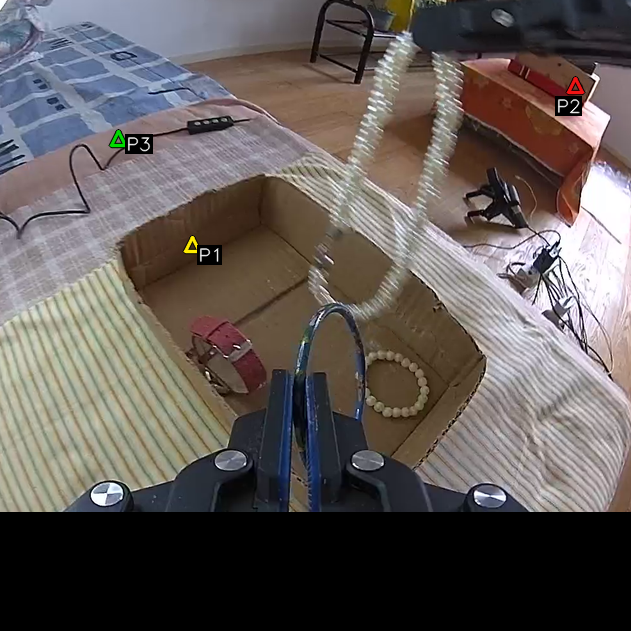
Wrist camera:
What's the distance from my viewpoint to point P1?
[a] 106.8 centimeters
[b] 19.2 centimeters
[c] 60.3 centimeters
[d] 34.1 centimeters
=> [d]
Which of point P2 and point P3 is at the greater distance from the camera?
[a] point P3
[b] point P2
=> [b]
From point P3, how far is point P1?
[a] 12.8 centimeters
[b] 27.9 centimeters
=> [b]
